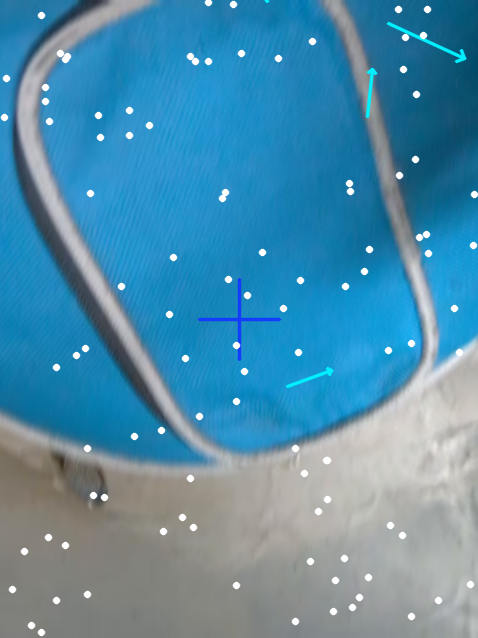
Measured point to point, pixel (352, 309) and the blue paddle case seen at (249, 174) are 5.3cm apart.
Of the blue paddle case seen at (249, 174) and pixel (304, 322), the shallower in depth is the blue paddle case seen at (249, 174).
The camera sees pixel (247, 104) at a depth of 12.3cm.
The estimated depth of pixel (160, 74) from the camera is 11.4cm.
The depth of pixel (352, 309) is 16.6cm.
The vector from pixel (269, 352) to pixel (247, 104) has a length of 7.3cm.
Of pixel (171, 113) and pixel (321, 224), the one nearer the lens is pixel (171, 113).
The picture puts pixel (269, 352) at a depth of 16.8cm.
